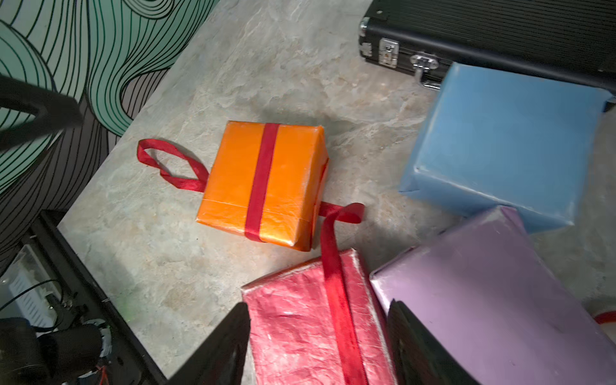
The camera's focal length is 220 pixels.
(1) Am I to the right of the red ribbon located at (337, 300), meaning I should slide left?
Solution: no
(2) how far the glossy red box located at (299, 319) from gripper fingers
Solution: That's about 137 mm.
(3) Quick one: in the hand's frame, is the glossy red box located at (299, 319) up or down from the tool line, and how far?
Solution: The gripper should go 114 mm down.
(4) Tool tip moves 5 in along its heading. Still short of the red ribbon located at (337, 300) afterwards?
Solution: no
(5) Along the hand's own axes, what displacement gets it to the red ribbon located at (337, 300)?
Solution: Move 22 mm right, 92 mm down and 79 mm forward.
